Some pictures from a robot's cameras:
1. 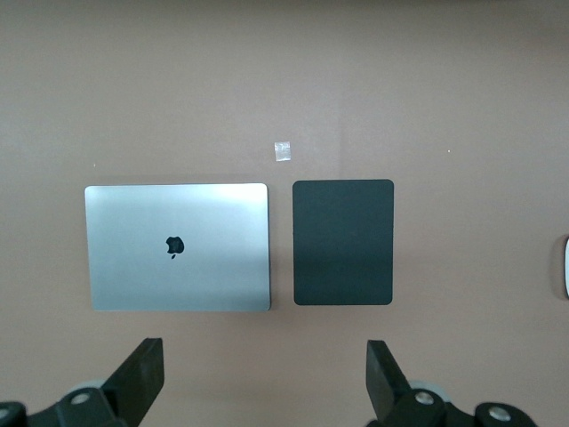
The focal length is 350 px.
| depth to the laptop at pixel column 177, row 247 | 56.7 centimeters |
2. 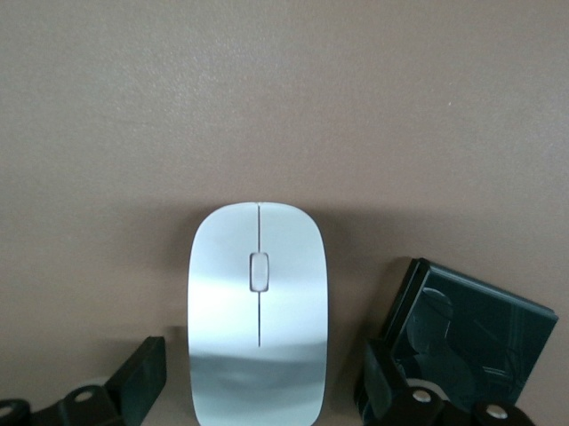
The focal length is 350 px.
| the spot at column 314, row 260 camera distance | 14.6 centimeters |
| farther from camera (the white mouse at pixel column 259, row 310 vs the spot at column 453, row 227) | The spot at column 453, row 227 |
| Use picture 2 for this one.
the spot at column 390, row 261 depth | 16.8 centimeters |
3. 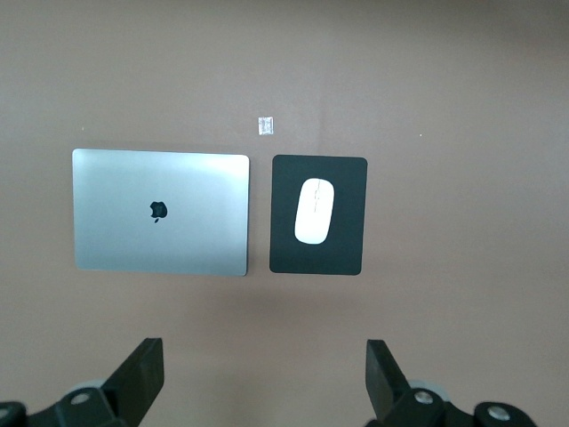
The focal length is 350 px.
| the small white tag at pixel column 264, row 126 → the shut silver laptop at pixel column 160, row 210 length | 23.0 centimeters |
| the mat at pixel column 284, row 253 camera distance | 61.3 centimeters |
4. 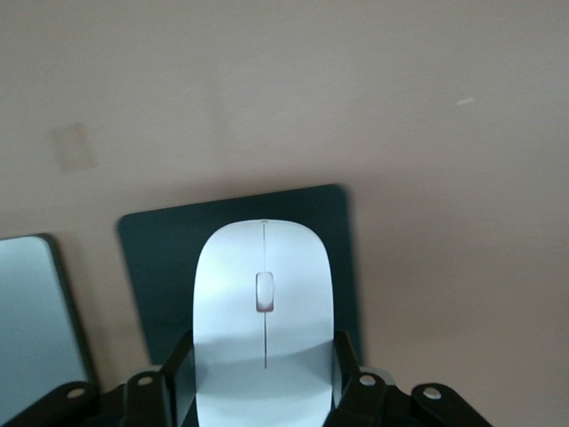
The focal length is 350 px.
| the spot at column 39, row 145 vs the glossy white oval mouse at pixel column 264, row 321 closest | The glossy white oval mouse at pixel column 264, row 321 |
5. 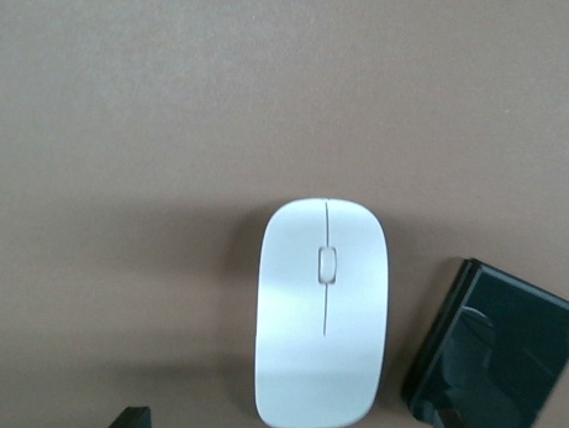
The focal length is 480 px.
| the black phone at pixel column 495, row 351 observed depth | 23.0 centimeters |
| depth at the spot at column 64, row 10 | 20.0 centimeters |
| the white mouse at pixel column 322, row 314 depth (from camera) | 21.0 centimeters |
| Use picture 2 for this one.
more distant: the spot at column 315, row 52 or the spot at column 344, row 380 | The spot at column 344, row 380 |
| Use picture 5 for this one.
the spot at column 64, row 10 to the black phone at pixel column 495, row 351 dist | 24.6 centimeters |
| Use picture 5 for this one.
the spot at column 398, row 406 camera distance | 24.5 centimeters |
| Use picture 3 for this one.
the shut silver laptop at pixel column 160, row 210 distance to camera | 59.5 centimeters |
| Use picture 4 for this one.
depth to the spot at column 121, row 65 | 21.9 centimeters |
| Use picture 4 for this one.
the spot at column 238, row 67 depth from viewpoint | 22.5 centimeters |
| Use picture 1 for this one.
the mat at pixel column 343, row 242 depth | 56.6 centimeters |
